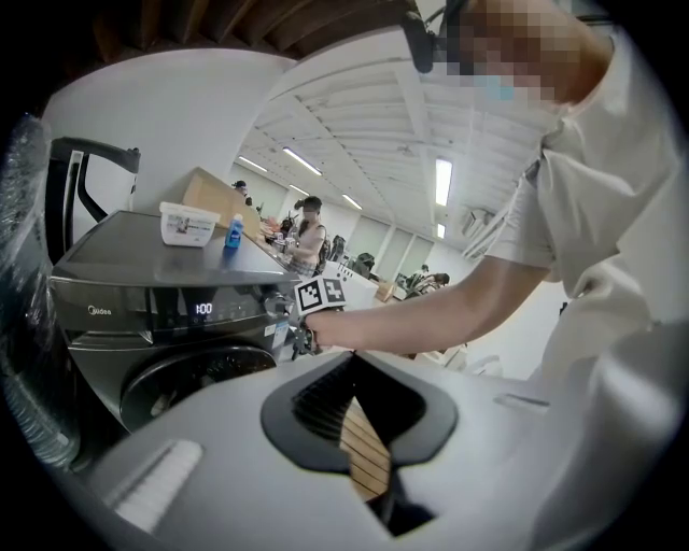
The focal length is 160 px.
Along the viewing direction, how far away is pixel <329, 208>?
Estimated at 521.7cm.
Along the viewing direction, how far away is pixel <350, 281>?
Estimated at 365.4cm.
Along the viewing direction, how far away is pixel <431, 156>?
Estimated at 181.3cm.
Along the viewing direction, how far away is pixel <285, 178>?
Estimated at 497.1cm.
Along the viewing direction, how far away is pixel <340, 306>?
Estimated at 32.4cm.
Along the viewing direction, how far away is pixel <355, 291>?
Estimated at 348.6cm.
